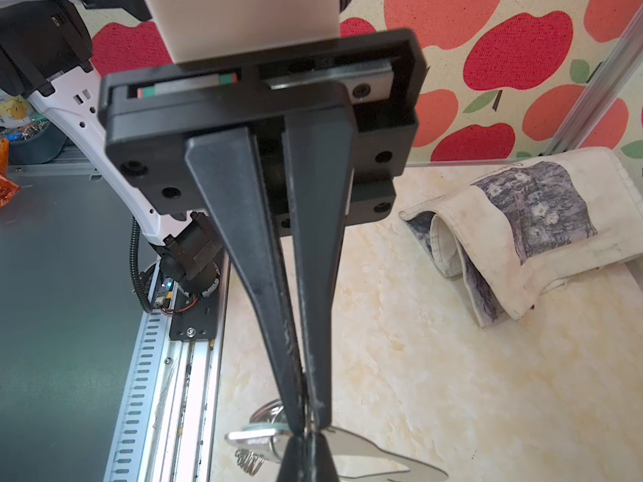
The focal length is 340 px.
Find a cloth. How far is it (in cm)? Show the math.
Position in the image: (555, 216)
Opposite edges: (442, 273), (631, 181)
Size in the image = √((631 - 442)² + (273 - 181)²) = 210 px
Real size ≈ 35.0 cm
Distance = focal length · real size / size in the image = 340 · 35.0 / 210 = 56.7 cm
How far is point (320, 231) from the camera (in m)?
0.086
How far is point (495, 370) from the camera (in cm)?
50.9
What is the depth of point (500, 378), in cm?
50.4
